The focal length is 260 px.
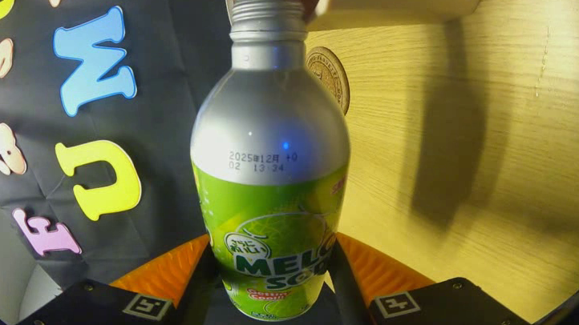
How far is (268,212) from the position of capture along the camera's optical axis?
0.090 meters

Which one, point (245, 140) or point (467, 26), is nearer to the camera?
point (245, 140)

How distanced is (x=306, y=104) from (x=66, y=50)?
0.926m

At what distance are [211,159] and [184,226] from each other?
0.838m

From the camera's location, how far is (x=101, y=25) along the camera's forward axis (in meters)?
0.544

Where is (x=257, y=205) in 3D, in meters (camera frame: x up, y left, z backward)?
(-0.017, 0.011, -0.088)

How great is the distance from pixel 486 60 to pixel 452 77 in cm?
3.4

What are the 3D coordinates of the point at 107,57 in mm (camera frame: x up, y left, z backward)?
(348, 546, -588)

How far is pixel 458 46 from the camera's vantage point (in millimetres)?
136

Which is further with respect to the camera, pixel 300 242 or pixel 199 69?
pixel 199 69

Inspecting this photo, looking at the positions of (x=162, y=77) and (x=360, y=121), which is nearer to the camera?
(x=360, y=121)

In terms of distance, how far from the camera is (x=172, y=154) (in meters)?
0.735

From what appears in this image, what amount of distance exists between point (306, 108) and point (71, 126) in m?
0.885

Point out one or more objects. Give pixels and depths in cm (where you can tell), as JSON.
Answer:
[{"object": "coaster", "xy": [333, 74], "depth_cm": 27.8}, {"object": "counter", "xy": [515, 139]}, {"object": "bottle", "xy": [270, 155], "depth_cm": 8.1}]

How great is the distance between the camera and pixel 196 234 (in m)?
0.833

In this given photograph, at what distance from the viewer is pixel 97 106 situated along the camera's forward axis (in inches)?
24.69

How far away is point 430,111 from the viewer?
18.9 centimetres

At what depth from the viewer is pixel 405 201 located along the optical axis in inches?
10.34
